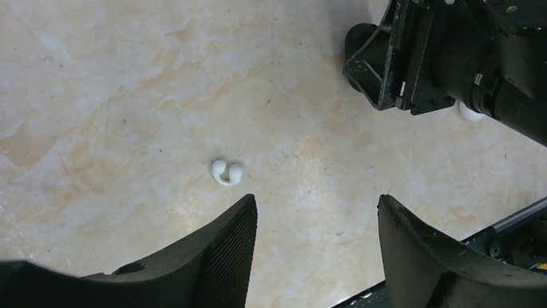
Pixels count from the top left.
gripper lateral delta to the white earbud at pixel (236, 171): left 7.3 centimetres
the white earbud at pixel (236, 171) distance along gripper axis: 10.9 centimetres
